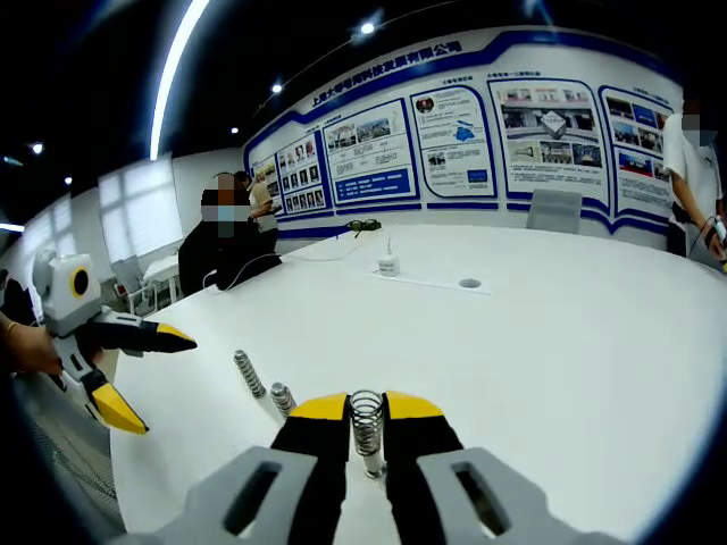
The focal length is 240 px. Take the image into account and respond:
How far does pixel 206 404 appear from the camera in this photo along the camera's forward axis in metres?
0.201

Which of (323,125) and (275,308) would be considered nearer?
(275,308)

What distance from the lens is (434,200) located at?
2.142 m

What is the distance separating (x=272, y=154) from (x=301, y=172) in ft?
2.945

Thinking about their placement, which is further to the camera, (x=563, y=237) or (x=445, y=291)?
(x=563, y=237)

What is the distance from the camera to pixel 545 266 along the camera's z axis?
0.422 metres

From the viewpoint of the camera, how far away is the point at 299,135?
9.379 feet

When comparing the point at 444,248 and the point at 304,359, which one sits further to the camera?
the point at 444,248

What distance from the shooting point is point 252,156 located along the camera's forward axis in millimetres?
3800

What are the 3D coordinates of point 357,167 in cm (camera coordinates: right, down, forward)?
(-12.3, -129.7, 252.4)

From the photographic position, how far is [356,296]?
1.406 ft

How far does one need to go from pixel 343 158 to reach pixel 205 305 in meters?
2.583

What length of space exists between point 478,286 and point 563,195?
1.384m

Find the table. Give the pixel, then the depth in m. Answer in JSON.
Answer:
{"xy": [261, 312], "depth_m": 0.420}

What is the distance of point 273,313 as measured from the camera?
1.341 ft

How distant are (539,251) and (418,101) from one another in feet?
6.681

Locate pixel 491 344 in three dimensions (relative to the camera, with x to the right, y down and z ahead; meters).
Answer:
(0.144, 0.075, 0.246)

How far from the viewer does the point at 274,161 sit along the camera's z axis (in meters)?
3.424
